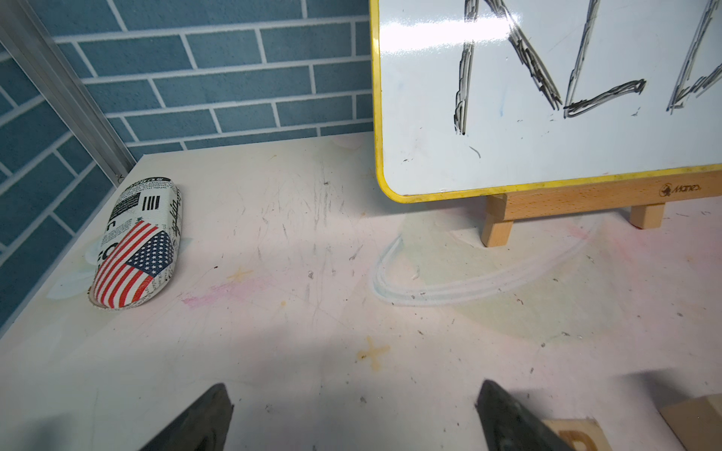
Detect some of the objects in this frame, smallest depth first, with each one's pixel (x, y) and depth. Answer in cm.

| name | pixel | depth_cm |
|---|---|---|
| whiteboard with yellow frame | [472, 97] | 18.6 |
| wooden stand | [647, 197] | 20.0 |
| american flag pouch | [137, 257] | 20.3 |
| wooden block | [496, 232] | 22.5 |
| wooden block | [649, 216] | 23.8 |

